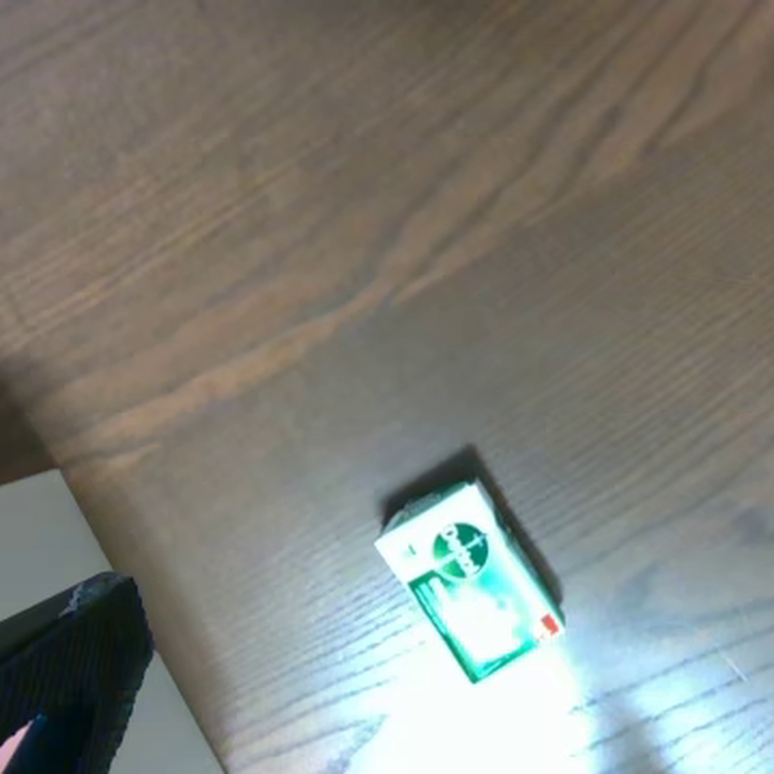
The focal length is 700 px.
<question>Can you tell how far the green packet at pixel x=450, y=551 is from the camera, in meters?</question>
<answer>about 0.328 m</answer>
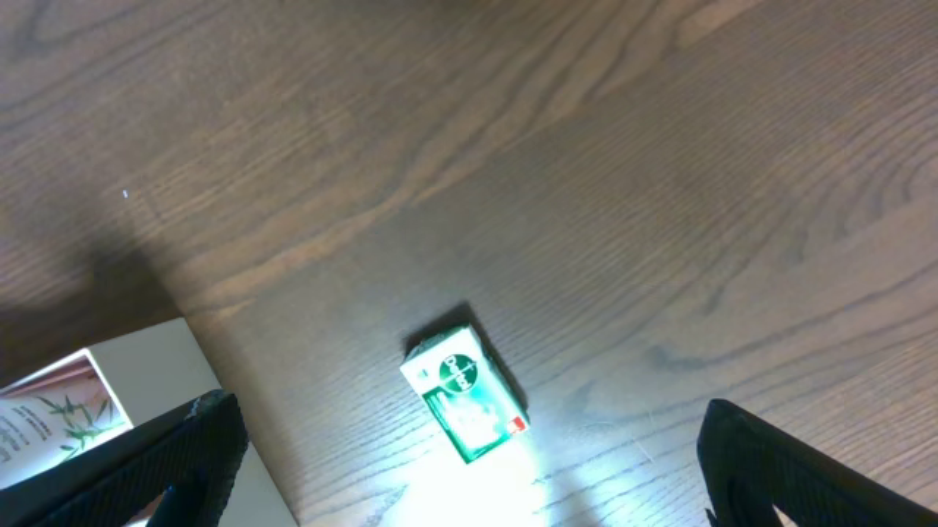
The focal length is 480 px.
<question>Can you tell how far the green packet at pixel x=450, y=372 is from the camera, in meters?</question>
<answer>about 0.327 m</answer>
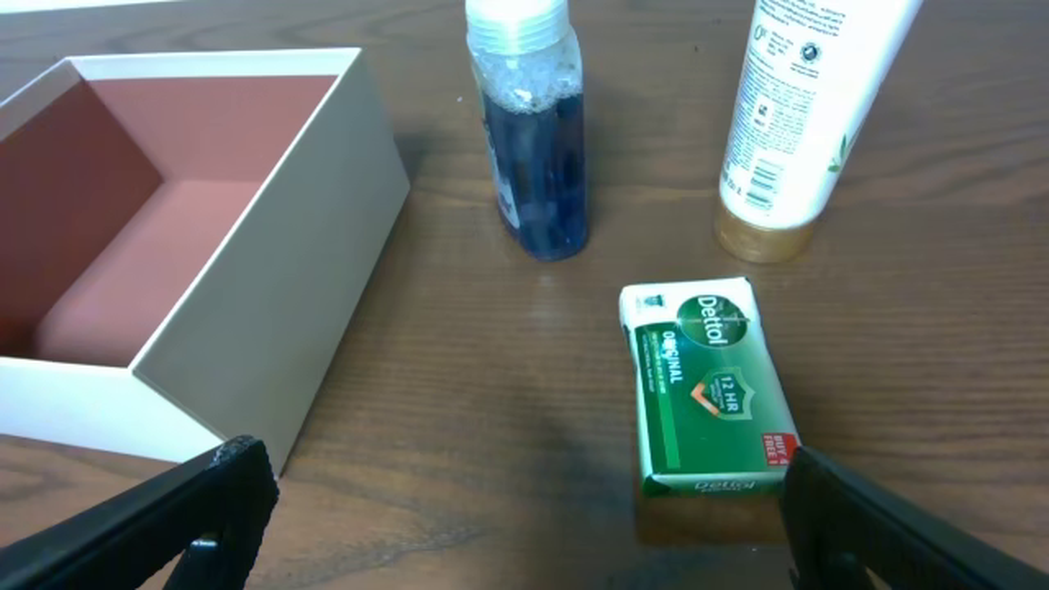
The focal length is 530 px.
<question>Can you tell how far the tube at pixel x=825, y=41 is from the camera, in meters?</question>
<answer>about 0.180 m</answer>
